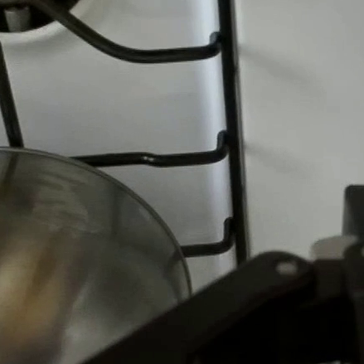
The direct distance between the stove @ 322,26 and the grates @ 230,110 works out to 68 mm.
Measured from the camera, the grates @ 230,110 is 339 mm away.
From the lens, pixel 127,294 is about 298 mm away.
